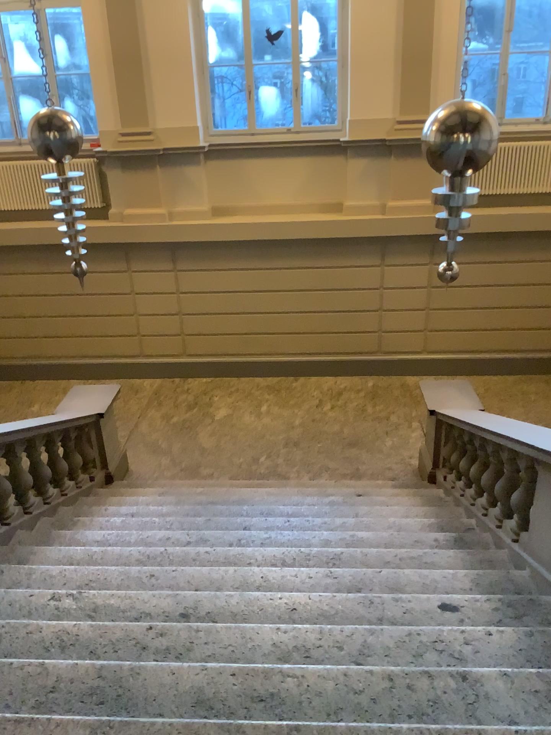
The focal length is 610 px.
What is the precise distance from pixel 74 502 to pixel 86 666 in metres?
2.71

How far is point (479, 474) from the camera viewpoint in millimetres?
4270

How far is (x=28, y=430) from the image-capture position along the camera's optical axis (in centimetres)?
434

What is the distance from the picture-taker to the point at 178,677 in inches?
88.6

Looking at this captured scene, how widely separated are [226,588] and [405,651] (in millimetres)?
1007

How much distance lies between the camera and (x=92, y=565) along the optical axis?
138 inches

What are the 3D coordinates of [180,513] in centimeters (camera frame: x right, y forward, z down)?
(-71, 460, 117)

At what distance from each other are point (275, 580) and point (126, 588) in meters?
0.77

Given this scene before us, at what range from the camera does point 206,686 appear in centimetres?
221

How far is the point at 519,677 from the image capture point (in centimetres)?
222

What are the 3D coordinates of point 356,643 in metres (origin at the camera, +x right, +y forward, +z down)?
(0.33, 2.48, 1.15)

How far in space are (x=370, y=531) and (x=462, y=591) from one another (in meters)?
1.10

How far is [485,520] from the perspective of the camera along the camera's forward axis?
167 inches

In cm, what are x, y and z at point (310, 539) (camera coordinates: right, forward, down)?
(23, 393, 117)

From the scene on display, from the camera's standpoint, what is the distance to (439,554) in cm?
362

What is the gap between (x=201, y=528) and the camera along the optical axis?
166 inches
